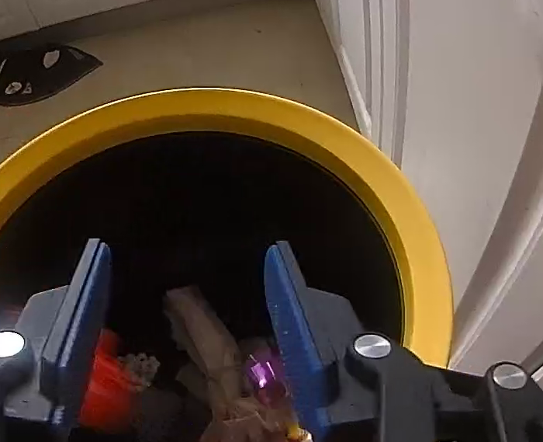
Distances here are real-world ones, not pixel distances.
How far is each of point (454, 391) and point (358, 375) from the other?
21 millimetres

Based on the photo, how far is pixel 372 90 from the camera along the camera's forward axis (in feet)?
2.126

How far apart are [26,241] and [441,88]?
32.4 centimetres

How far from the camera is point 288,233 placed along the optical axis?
0.317m

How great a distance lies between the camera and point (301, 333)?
0.092 metres

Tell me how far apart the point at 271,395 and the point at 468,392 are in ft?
0.934

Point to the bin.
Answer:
(191, 108)

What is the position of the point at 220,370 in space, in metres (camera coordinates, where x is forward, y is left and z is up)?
(0.383, 0.038, -0.126)

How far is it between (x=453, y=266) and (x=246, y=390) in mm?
200

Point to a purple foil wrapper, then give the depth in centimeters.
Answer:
[265,376], 36.6 centimeters

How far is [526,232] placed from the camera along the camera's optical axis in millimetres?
246

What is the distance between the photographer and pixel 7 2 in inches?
46.45

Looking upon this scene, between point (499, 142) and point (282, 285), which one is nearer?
point (282, 285)

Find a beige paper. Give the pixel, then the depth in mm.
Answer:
[211,333], 389 mm

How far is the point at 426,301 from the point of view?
0.204 m

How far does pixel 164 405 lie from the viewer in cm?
37.9

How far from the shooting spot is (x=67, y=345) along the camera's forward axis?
0.080m

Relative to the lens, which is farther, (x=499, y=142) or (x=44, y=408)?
(x=499, y=142)

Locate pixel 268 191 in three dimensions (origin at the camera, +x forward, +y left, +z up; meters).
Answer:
(0.307, 0.002, 0.019)

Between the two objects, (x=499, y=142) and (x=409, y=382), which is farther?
(x=499, y=142)
